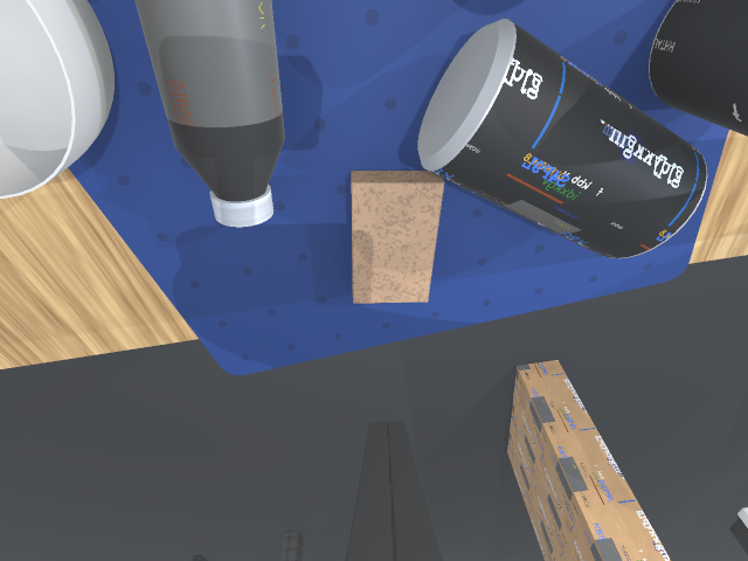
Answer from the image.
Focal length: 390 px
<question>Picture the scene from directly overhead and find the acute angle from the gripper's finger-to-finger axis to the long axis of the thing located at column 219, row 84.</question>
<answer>88°</answer>
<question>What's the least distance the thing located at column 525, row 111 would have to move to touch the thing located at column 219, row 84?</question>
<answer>64 mm</answer>
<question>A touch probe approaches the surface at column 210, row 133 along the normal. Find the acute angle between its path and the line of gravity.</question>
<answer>2°</answer>
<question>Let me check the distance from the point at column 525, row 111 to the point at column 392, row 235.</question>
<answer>101 mm</answer>
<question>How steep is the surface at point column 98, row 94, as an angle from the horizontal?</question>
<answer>85°</answer>
